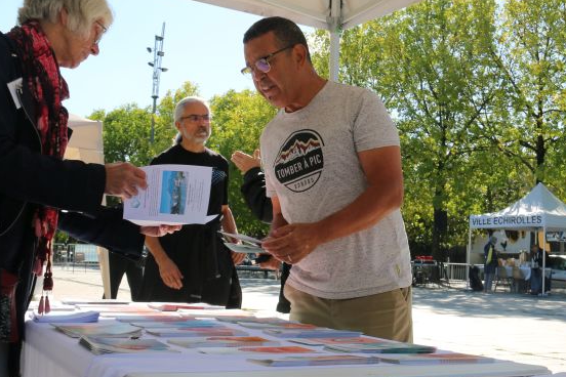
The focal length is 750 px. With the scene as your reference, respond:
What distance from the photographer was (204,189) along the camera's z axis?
7.71 feet

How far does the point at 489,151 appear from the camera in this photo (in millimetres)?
22511

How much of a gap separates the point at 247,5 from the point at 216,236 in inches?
62.4

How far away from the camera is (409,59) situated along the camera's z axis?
2392 centimetres

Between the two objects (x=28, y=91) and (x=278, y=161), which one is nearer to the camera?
(x=28, y=91)

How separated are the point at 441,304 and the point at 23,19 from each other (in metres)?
13.0

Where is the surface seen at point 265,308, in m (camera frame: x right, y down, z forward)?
(-0.27, 1.83, 11.37)

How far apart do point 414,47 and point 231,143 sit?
12.3 metres

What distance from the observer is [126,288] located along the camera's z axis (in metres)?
15.8

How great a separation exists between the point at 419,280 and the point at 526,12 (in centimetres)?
848

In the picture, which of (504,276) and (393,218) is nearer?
(393,218)

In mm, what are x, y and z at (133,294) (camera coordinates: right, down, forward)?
(-988, 707, 5040)

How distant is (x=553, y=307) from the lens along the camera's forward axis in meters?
14.2

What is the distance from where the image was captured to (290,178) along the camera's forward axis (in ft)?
9.12

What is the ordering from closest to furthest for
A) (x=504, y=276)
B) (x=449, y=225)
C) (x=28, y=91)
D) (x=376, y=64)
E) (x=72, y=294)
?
1. (x=28, y=91)
2. (x=72, y=294)
3. (x=504, y=276)
4. (x=376, y=64)
5. (x=449, y=225)

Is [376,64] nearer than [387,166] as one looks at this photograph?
No

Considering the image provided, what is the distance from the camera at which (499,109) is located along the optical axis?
22.2 m

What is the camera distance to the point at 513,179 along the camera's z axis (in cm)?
2611

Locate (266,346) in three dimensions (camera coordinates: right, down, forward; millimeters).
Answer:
(-44, 411, 1936)

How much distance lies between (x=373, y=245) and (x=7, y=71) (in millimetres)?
1296

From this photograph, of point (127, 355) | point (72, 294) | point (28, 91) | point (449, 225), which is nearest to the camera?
point (127, 355)

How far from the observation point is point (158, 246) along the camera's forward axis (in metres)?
3.72

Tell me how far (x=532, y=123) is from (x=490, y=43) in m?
2.87
